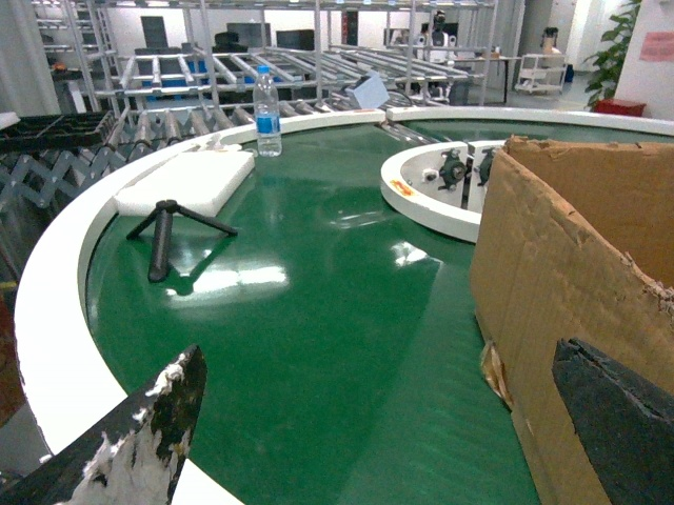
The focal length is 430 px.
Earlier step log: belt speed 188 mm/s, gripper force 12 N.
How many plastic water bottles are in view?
Just one
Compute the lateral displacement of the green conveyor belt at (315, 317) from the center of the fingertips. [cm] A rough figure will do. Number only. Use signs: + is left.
+5
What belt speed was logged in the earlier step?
188 mm/s
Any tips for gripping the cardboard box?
Grip a side wall gently, don't crush it
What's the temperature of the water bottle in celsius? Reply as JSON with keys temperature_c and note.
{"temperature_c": null, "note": "can't tell from a photo"}
